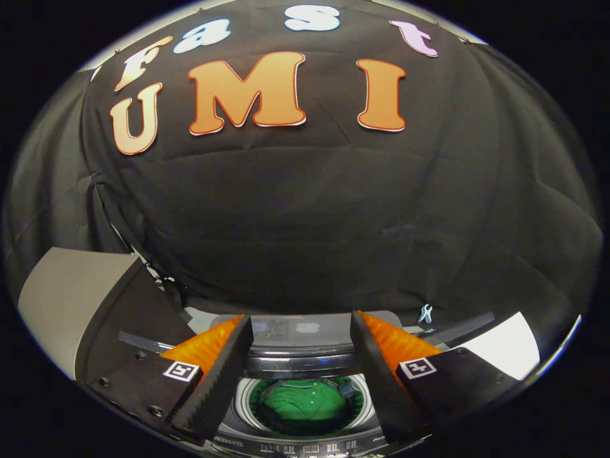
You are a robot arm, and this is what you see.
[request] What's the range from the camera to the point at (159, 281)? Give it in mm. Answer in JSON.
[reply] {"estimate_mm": 982}
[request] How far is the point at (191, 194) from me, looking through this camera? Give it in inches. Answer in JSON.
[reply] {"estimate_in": 28.0}
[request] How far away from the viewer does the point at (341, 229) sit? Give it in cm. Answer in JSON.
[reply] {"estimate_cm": 78.9}
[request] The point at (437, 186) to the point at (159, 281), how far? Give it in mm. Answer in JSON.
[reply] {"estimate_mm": 1518}
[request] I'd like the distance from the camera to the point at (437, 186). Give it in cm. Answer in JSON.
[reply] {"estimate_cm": 67.9}
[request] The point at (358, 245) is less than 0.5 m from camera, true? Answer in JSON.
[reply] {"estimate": false}
